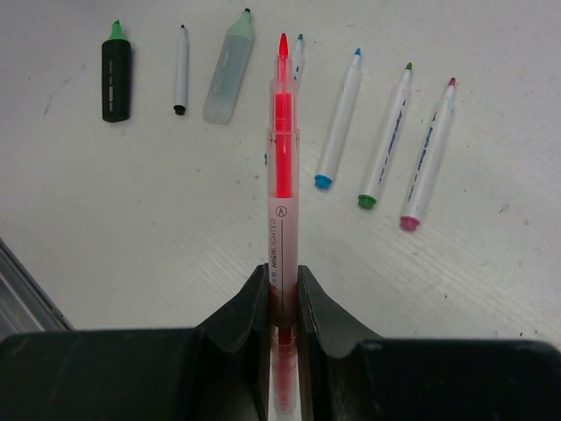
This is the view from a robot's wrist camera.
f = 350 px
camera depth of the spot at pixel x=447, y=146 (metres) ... 0.240
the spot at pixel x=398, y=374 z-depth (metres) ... 0.031
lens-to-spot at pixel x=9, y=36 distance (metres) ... 0.379
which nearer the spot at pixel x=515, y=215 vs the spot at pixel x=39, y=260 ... spot at pixel x=515, y=215
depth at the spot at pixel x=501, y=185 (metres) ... 0.225
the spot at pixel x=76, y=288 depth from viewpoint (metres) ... 0.290
